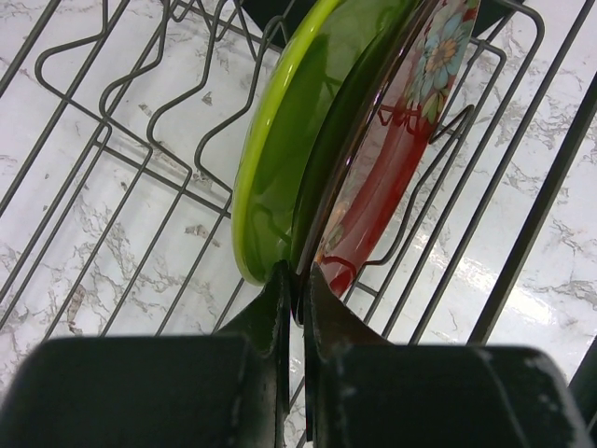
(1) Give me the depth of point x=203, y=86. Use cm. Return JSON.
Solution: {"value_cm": 25.9}
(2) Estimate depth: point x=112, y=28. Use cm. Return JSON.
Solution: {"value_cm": 26.8}
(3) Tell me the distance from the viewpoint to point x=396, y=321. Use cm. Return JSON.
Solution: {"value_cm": 23.5}
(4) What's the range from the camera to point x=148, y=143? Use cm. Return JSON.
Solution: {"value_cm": 25.8}
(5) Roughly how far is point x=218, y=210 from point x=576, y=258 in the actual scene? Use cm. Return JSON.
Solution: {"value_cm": 23.6}
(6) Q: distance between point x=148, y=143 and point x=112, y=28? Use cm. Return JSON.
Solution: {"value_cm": 9.4}
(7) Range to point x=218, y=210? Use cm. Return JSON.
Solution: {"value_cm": 24.8}
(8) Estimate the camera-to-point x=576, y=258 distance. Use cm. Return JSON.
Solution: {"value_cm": 23.3}
